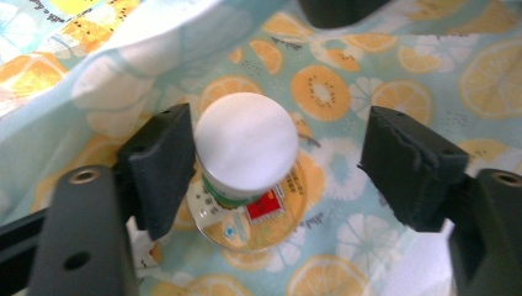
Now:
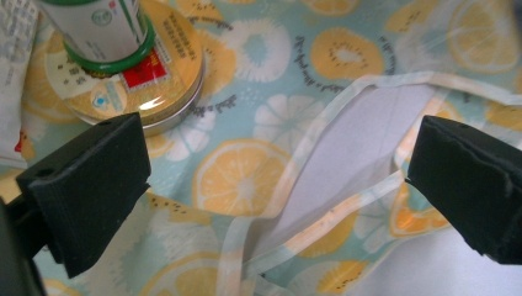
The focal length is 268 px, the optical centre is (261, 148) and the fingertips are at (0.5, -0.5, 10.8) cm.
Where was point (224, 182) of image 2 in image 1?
[312, 295]
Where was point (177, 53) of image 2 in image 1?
[289, 188]
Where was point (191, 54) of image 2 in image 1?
[299, 189]
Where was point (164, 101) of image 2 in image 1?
[279, 234]
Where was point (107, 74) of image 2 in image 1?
[234, 205]
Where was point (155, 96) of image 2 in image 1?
[272, 229]
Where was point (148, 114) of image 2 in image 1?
[264, 242]
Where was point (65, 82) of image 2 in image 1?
[202, 210]
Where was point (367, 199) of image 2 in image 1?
out of view
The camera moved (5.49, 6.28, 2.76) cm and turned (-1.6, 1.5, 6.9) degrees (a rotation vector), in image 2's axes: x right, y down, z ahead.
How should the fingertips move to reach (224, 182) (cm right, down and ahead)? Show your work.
In image 1: (312, 295)
Lens distortion: small
With the camera's turn undone = (312, 295) rotated by (1.6, -1.5, -6.9) degrees = (321, 278)
Disparity in x = 321 - 224 = 97 px
Pixels from centre = 321 - 261 = 60 px
Depth = (focal length × move right - pixels from centre × move ahead) / disparity = (268 × 5.49 - 60 × 2.76) / 97 = (1471.32 - 165.6) / 97 = 1305.72 / 97 = 13.5 cm
Right of the camera = (x - centre x) × depth / focal length = (224 - 261) × 13.5 / 268 = -1.9 cm
Down from the camera = (y - centre y) × depth / focal length = (182 - 148) × 13.5 / 268 = 1.7 cm
Offset = (right, down, depth) - fingertips = (-1.9, 1.7, 13.5) - (0.5, -0.5, 10.8) = (-2.4, 2.2, 2.7) cm
Between the fingers? no
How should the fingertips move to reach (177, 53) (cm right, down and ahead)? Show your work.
In image 1: (289, 188)
Lens distortion: small
With the camera's turn undone = (289, 188) rotated by (1.6, -1.5, -6.9) degrees = (286, 177)
Disparity in y = 177 - 53 = 124 px
Pixels from centre = 177 - 148 = 29 px
Depth = (focal length × move down - pixels from centre × move ahead) / disparity = (268 × 6.28 - 29 × 2.76) / 124 = (1683.04 - 80.04) / 124 = 1603 / 124 = 12.9 cm
Right of the camera = (x - centre x) × depth / focal length = (177 - 261) × 12.9 / 268 = -4.0 cm
Down from the camera = (y - centre y) × depth / focal length = (53 - 148) × 12.9 / 268 = -4.6 cm
Offset = (right, down, depth) - fingertips = (-4.0, -4.6, 12.9) - (0.5, -0.5, 10.8) = (-4.5, -4.1, 2.1) cm
Between the fingers? no
